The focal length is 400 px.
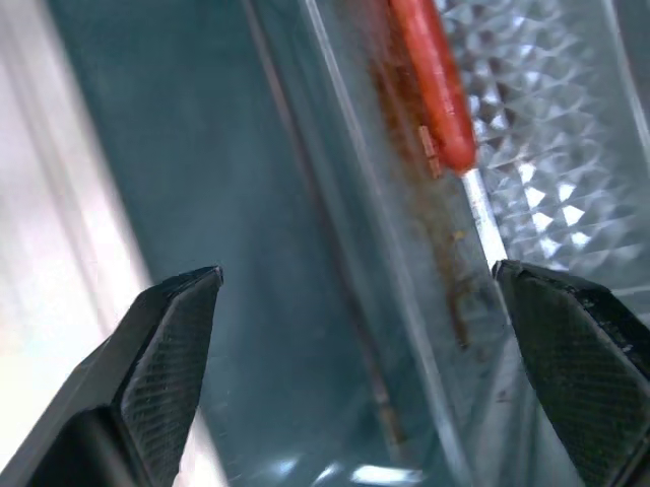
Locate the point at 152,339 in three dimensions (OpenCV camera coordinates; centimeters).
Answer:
(-2.7, 1.6, 6.5)

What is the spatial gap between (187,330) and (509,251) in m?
0.212

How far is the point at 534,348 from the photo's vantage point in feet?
0.285

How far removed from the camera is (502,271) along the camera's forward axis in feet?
0.324

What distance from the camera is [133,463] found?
0.200ft

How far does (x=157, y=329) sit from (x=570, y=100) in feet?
0.782

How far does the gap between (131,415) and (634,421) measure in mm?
75

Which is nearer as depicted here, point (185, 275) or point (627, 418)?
point (627, 418)

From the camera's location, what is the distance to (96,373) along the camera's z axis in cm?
6.1

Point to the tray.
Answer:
(548,152)

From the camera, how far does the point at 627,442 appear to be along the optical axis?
6.2 centimetres

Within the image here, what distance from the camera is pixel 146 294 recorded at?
0.253 feet

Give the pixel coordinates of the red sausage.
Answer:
(435,81)

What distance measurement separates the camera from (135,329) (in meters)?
0.067

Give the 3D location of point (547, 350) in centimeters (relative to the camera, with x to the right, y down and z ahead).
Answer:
(4.6, 2.2, 8.0)

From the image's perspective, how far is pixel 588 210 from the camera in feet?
0.725

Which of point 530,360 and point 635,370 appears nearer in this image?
point 635,370
